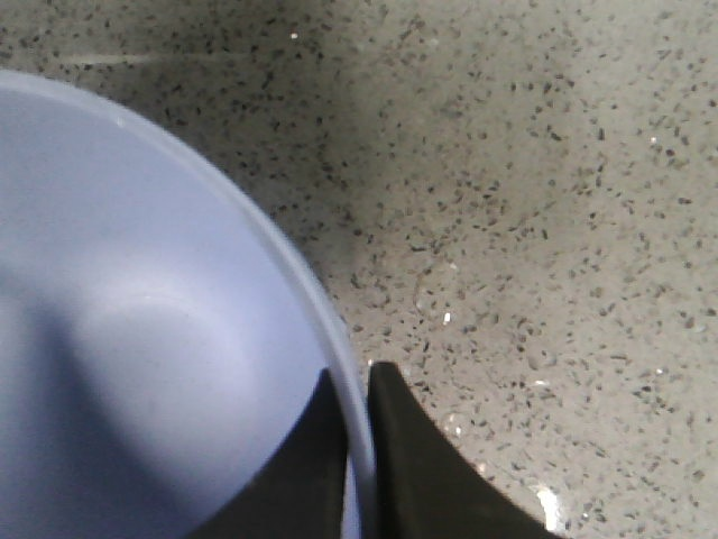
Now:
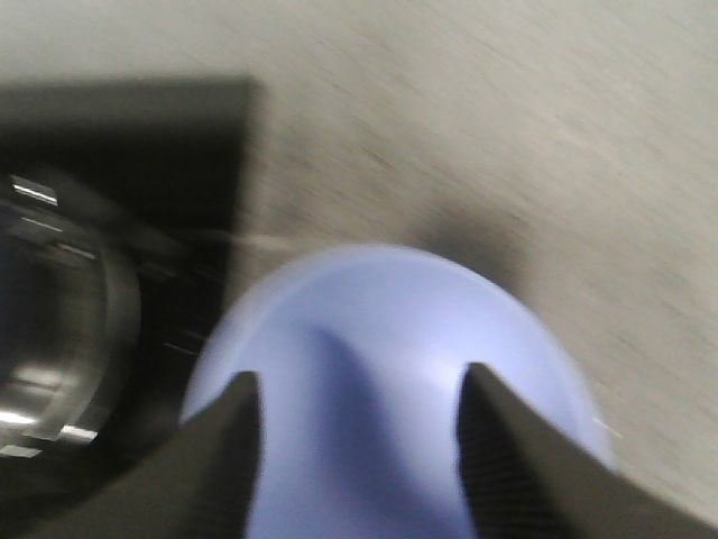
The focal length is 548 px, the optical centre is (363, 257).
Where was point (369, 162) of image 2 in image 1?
out of view
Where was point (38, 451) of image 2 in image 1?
out of view
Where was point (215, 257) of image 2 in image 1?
out of view
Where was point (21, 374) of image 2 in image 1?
out of view
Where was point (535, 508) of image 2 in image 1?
on the gripper
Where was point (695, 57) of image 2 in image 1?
out of view
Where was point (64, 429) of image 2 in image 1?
out of view
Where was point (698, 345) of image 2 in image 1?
[582, 180]
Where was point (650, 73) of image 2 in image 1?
out of view
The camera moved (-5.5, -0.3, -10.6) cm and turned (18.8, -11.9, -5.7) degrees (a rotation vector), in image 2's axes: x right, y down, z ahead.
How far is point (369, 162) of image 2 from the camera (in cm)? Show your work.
Match in image 1: out of view, so can't triangulate
Depth ≈ 31.7 cm
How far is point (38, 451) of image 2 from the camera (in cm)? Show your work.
Match in image 1: out of view, so can't triangulate
Depth ≈ 29.7 cm
